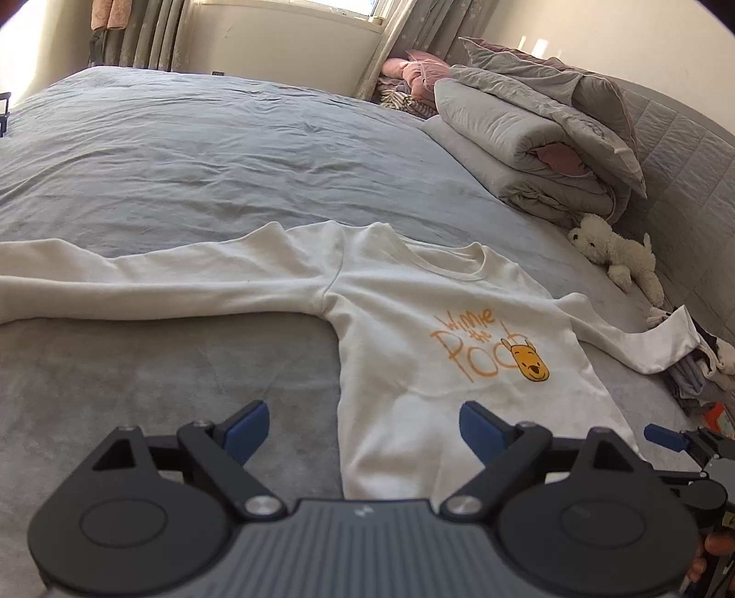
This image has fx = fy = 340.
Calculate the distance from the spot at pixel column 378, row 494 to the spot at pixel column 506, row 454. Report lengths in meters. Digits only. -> 0.119
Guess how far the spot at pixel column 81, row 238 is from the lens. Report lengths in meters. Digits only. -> 0.248
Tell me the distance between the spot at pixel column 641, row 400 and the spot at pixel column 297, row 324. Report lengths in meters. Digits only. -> 0.484
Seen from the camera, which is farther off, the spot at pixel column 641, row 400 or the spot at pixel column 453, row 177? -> spot at pixel column 453, row 177
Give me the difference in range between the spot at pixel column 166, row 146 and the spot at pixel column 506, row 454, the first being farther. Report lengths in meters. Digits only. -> 0.357
